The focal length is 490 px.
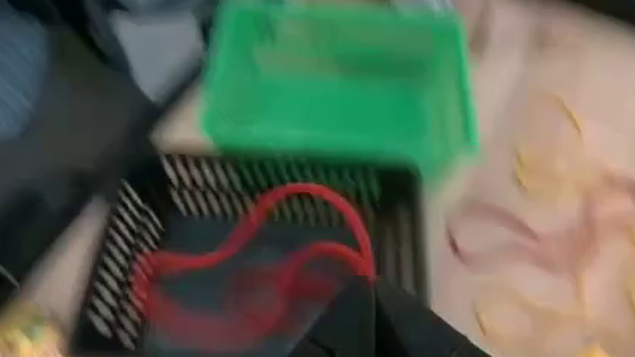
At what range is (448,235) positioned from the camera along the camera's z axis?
11.61 inches

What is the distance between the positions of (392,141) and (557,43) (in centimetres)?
17.8

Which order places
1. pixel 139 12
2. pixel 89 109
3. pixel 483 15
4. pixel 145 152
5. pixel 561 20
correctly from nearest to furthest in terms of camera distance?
pixel 145 152, pixel 483 15, pixel 561 20, pixel 139 12, pixel 89 109

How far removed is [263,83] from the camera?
0.351 m

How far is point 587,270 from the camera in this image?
0.285 metres

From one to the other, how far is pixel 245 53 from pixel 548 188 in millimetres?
219

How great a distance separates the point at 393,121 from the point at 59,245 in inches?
8.72

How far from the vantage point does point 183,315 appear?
260 millimetres

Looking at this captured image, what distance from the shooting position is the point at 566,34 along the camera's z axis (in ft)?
1.311

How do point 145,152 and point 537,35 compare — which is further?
point 537,35

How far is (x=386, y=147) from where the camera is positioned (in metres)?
0.258

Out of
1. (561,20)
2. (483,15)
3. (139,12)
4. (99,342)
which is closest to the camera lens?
(99,342)

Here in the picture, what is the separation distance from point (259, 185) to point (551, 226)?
0.183m

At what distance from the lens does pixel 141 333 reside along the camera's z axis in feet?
0.823

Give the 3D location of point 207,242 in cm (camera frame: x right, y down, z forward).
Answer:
(-6.3, 3.8, 28.3)

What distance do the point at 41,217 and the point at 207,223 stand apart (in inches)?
3.54

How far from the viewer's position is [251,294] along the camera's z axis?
0.267 metres

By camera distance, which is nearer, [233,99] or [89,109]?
[233,99]

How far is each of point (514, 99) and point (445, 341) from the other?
1.061 feet

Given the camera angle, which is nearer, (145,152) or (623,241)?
(145,152)

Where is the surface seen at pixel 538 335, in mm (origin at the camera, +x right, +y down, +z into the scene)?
(124, 87, 262)

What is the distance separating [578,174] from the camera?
1.059ft

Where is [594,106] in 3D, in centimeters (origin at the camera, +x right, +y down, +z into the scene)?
(20.6, -5.3, 35.7)
